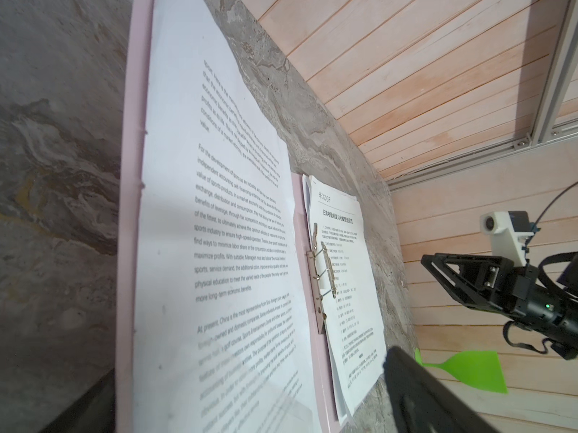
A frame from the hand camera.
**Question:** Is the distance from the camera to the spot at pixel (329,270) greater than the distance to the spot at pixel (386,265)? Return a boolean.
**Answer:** False

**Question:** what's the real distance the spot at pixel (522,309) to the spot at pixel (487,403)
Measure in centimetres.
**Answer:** 54.7

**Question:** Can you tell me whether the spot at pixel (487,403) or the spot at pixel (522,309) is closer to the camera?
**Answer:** spot at pixel (522,309)

